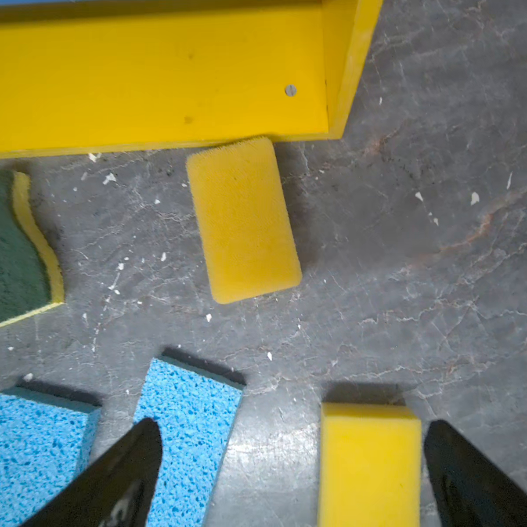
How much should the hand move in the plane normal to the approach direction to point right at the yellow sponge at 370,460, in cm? It's 5 centimetres to the right and 12 centimetres down in the gripper's frame.
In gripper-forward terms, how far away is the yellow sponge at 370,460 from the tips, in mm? 69 millimetres.
